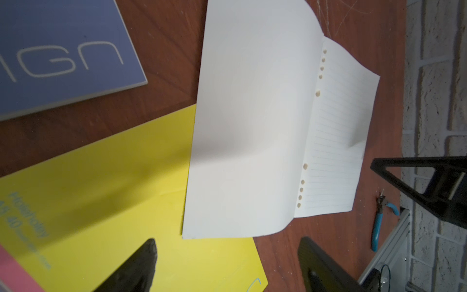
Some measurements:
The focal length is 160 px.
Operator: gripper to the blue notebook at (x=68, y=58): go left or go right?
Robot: Left.
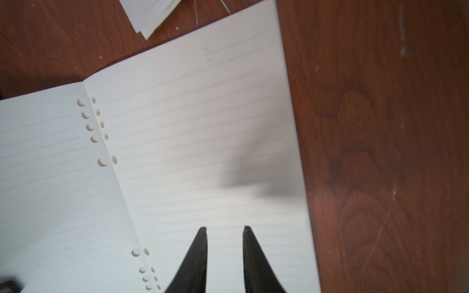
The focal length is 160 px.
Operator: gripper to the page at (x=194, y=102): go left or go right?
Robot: Left.
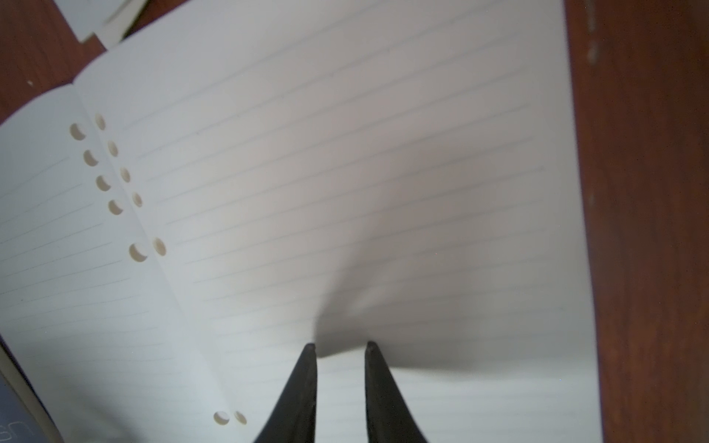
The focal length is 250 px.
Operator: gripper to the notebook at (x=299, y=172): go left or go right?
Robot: Left.
